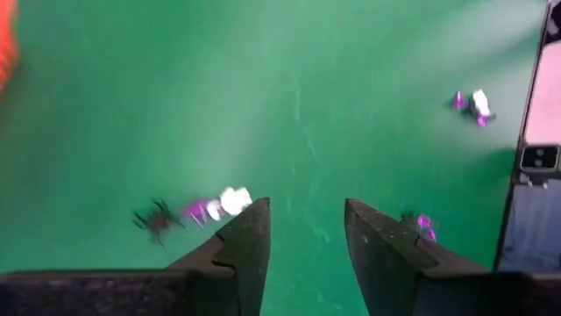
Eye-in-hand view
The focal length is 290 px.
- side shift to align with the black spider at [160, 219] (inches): left 4.0
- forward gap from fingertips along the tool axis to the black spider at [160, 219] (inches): 3.5
